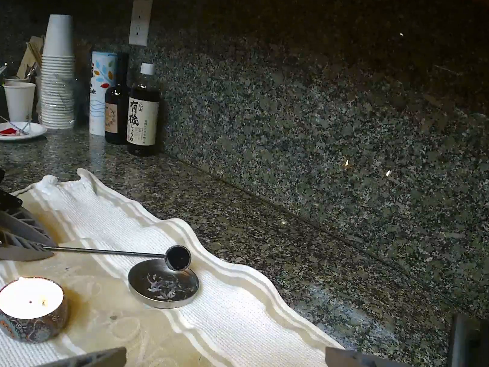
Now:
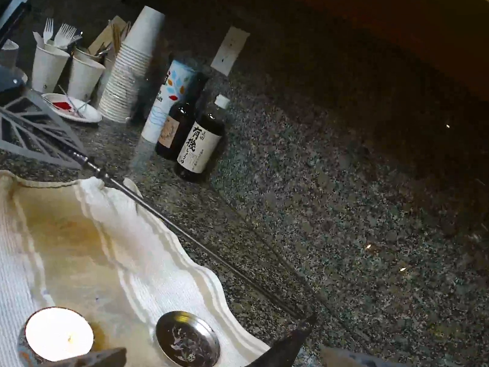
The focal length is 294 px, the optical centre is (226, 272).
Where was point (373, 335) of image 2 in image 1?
[365, 234]
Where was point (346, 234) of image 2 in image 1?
[305, 146]
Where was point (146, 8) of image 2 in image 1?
[52, 16]
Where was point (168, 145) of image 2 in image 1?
[115, 130]
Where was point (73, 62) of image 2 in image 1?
[5, 91]
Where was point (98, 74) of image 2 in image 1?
[31, 92]
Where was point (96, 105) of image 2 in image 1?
[39, 120]
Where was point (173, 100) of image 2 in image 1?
[105, 88]
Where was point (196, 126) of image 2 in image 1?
[131, 100]
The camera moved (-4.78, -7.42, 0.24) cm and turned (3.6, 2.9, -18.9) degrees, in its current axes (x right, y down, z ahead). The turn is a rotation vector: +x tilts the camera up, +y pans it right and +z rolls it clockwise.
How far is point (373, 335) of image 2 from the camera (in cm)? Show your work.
Same point in image 1: (365, 234)
Lens distortion: too large to triangulate
Depth by eye ~ 54.6 cm
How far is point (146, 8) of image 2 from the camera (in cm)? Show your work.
Same point in image 1: (52, 16)
Lens distortion: too large to triangulate
Depth by eye ~ 61.3 cm
